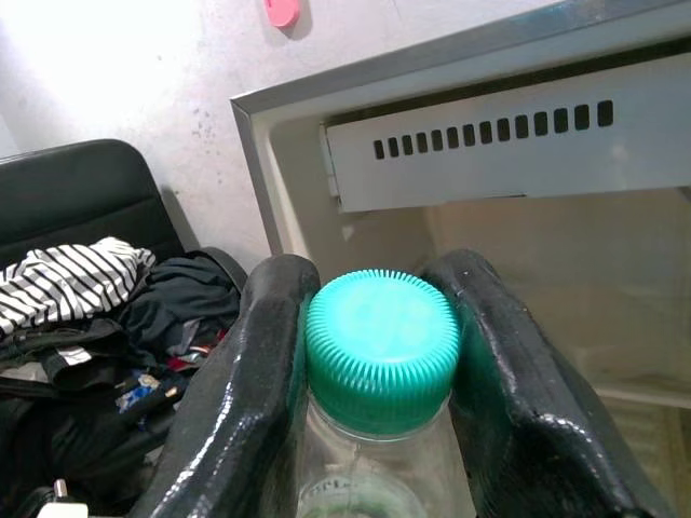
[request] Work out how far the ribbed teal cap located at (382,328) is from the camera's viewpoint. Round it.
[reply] About 8 cm.
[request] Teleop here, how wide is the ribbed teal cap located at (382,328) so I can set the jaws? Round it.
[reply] Probably around 3 cm.
